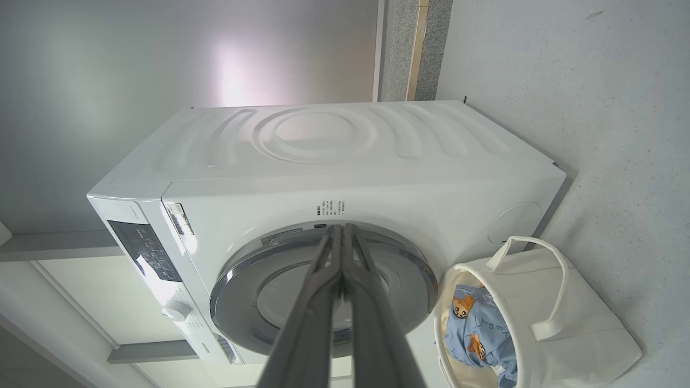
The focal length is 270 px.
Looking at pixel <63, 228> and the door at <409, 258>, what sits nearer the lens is the door at <409, 258>.
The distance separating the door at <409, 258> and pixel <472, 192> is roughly 16.5 cm.
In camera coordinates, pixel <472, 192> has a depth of 46.9 cm.
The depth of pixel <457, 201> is 47.7 cm.
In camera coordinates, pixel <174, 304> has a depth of 56.3 cm.
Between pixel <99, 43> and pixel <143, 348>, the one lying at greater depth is pixel <143, 348>.
